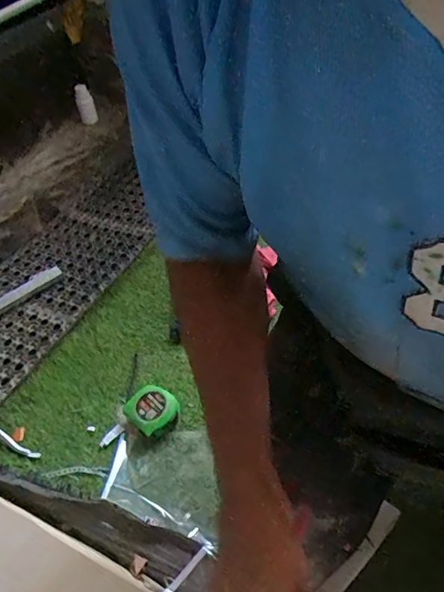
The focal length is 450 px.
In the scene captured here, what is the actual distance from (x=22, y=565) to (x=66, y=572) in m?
0.061

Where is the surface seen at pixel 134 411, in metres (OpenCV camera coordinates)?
(-0.143, 0.190, 0.735)

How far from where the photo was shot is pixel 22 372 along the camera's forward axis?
2.813ft

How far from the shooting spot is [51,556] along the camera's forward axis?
605 mm

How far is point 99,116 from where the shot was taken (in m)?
1.503

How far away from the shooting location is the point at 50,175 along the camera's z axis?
1357 millimetres

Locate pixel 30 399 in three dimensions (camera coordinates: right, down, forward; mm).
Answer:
(-351, 190, 819)

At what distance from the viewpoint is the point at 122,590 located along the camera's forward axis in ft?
1.880

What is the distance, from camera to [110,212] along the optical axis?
125.6cm

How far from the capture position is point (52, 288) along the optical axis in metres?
1.029

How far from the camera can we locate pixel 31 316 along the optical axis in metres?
0.968

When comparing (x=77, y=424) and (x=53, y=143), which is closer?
(x=77, y=424)

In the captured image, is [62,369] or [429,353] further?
[62,369]

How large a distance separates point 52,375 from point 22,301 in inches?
9.41

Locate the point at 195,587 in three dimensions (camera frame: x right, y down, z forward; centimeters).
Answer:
(-3.2, 35.4, 54.2)

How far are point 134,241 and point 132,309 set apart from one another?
247 millimetres

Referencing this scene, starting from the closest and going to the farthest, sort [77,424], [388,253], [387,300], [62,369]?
1. [388,253]
2. [387,300]
3. [77,424]
4. [62,369]

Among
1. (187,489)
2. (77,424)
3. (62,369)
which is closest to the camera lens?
(187,489)

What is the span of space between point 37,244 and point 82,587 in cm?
85.3

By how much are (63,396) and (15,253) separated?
50.7cm

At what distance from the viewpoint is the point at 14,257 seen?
3.757ft

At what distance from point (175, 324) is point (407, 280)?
0.666 meters

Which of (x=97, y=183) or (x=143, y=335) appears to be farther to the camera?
(x=97, y=183)
